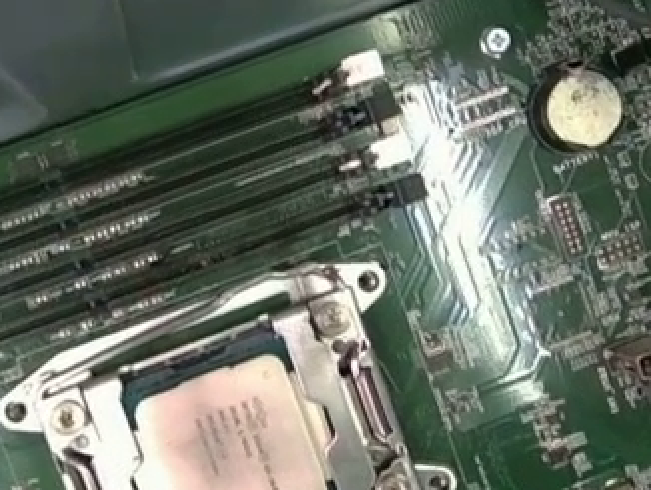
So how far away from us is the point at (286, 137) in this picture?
About 19.9 centimetres.

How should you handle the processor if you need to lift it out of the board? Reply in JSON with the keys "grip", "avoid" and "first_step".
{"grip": "hold it lightly by its edges", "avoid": "touching the contacts underneath or the pins in the socket", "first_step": "make sure the power is off and release the metal retention frame"}

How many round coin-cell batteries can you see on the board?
Just one

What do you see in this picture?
A green computer motherboard seen from above, with a processor held in a metal frame, a row of long memory slots with black and white end clips, and a round coin-cell battery.

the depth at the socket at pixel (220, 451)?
About 19.3 centimetres.

